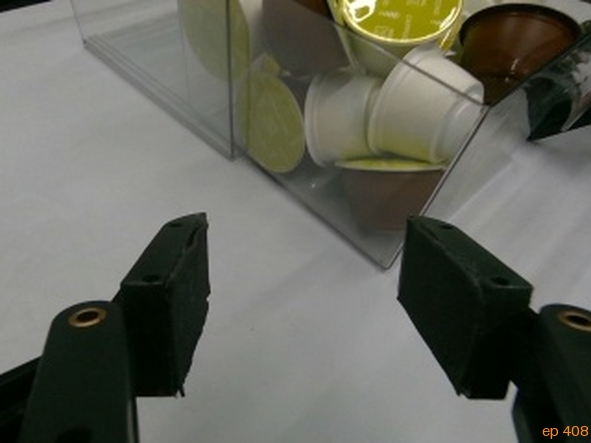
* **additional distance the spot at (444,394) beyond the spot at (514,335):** 13.7 cm
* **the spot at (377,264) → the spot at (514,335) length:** 18.3 cm
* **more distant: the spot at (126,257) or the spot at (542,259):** the spot at (542,259)
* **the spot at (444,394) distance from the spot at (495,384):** 15.1 cm
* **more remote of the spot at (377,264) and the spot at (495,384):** the spot at (377,264)
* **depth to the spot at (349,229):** 26.3 cm
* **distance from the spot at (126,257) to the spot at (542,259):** 26.1 cm
